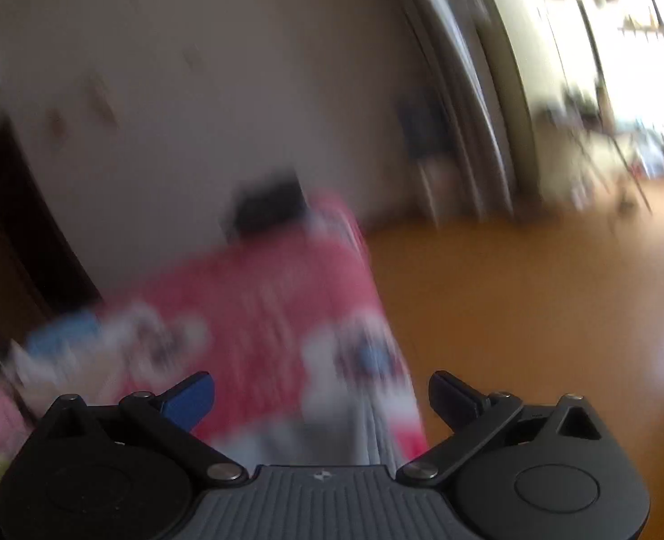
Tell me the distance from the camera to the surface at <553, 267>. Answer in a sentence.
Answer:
As far as I can tell, the surface at <553, 267> is 1.16 meters from the camera.
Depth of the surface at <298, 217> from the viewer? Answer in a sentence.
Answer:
Seen from the camera, the surface at <298, 217> lies at a depth of 1.09 meters.
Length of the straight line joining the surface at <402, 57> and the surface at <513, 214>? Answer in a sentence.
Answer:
As the crow flies, the surface at <402, 57> to the surface at <513, 214> is 1.01 meters.
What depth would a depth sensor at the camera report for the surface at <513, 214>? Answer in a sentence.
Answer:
Looking through the camera, the surface at <513, 214> is about 1.55 meters away.
